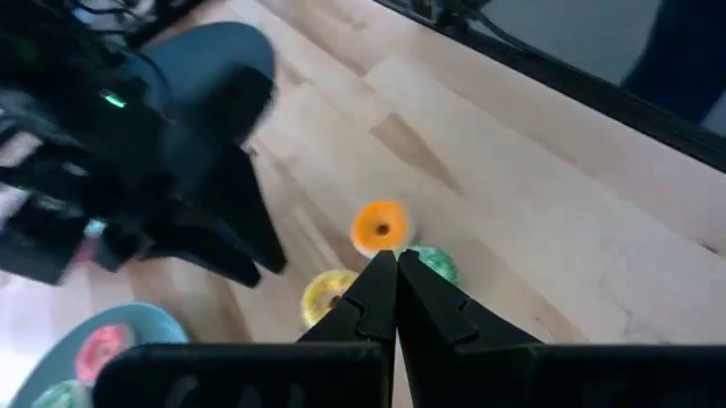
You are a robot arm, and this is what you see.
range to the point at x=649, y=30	30.5 centimetres.
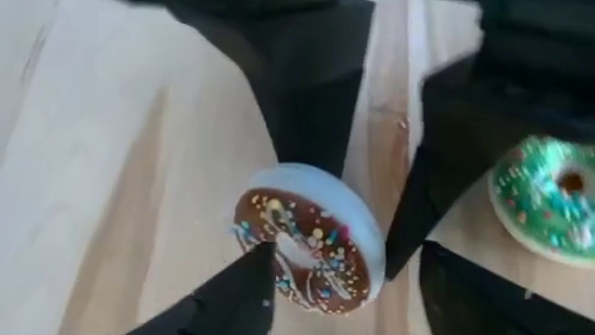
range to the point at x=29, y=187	17.9 centimetres.
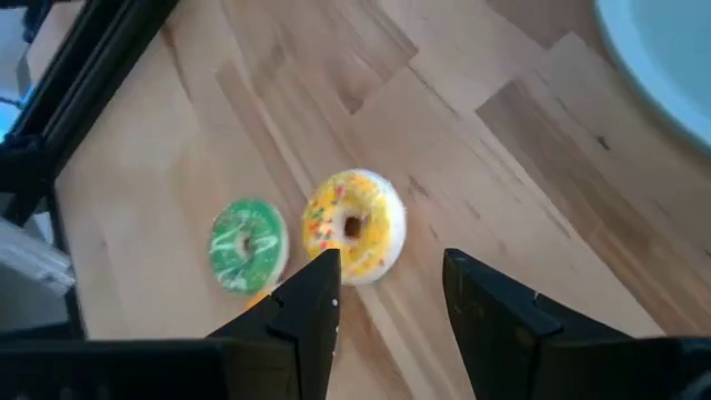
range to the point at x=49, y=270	29.6 centimetres.
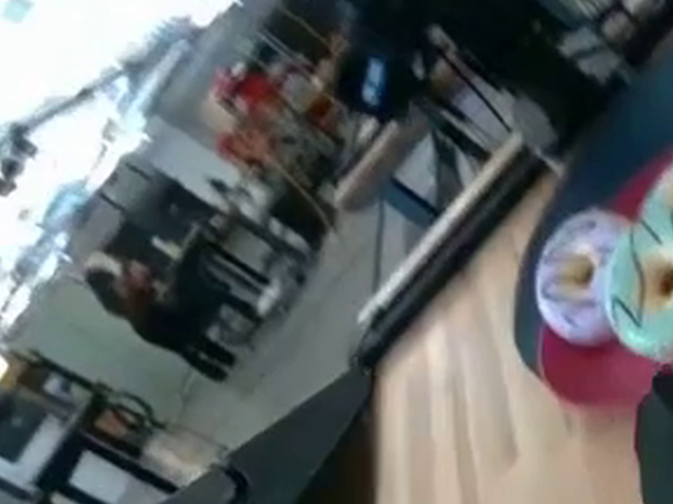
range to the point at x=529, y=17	68.8 centimetres.
